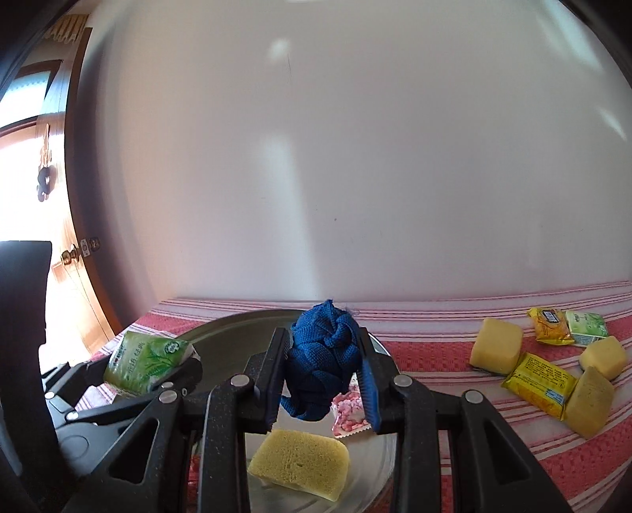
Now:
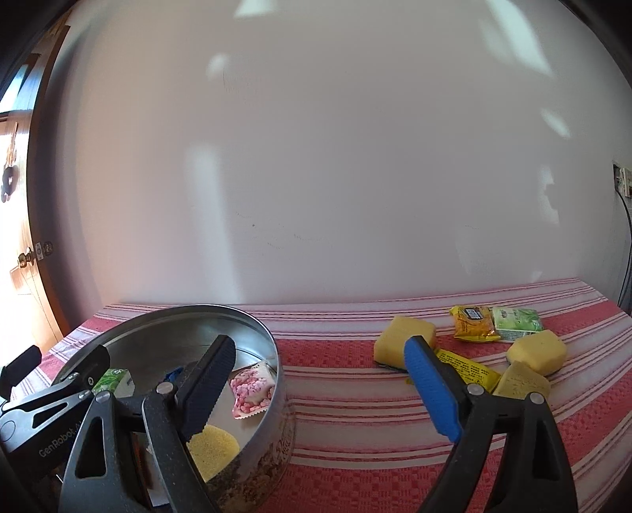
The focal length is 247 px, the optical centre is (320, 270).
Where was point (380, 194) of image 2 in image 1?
[467, 191]
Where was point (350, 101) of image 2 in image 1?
[432, 92]
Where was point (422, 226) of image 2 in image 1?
[504, 224]
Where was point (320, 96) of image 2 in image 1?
[402, 85]
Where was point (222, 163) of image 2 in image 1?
[299, 153]
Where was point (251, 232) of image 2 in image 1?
[333, 226]
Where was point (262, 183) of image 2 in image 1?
[345, 175]
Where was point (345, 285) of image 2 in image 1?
[428, 283]
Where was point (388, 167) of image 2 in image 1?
[474, 163]
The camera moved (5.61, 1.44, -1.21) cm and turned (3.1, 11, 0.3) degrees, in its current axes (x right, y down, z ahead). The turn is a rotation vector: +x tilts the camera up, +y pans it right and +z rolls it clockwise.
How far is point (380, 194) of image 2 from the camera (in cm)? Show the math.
In image 1: (467, 191)
Lens distortion: too large to triangulate
Depth ≈ 32.5 cm
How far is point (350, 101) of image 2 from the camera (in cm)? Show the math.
In image 1: (432, 92)
Lens distortion: too large to triangulate
Depth ≈ 28.1 cm
